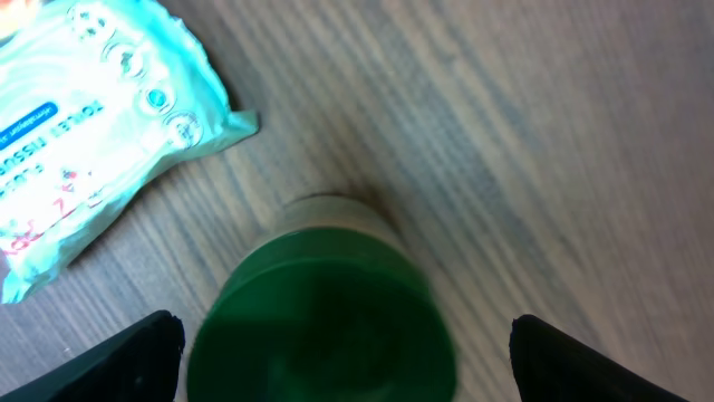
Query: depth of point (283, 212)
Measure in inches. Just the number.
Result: 6.4
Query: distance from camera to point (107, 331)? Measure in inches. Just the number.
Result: 6.6
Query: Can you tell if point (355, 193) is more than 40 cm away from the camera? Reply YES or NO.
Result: NO
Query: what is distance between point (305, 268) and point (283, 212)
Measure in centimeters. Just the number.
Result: 8.2
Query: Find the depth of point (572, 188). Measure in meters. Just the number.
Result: 0.168
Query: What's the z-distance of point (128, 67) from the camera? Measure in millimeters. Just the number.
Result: 128
